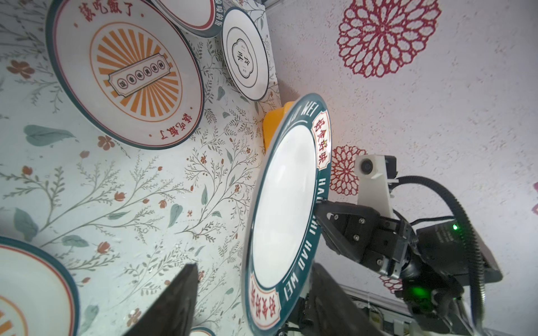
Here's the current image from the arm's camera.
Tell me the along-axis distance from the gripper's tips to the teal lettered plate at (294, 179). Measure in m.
Approximately 0.099 m.

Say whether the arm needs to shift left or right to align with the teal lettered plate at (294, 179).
Right.

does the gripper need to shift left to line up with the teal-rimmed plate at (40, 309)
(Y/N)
Y.

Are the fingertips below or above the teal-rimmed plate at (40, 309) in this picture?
Above.

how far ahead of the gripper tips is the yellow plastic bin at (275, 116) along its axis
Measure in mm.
Approximately 395 mm.

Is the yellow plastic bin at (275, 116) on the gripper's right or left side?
Right.

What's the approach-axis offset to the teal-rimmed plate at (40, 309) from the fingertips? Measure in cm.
Approximately 3.8 cm.

